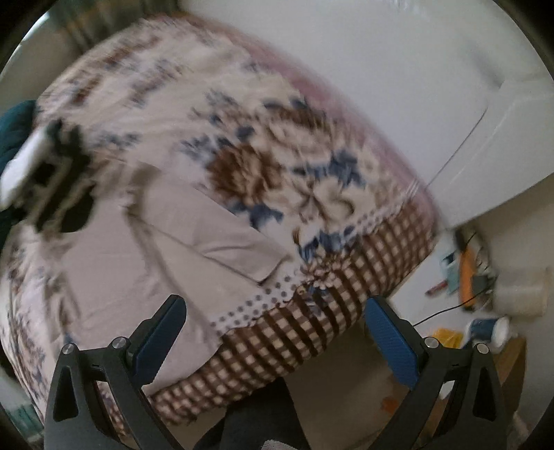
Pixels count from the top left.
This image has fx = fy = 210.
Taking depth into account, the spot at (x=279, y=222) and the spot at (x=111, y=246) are three hundred forty-nine millimetres apart.
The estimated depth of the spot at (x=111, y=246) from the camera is three hundred forty-three millimetres.
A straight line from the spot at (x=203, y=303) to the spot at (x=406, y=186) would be four hundred ninety-seven millimetres long.
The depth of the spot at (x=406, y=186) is four hundred twenty-six millimetres.
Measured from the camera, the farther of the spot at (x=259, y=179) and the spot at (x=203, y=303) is the spot at (x=259, y=179).
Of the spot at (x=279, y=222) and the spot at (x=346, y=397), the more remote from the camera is the spot at (x=346, y=397).
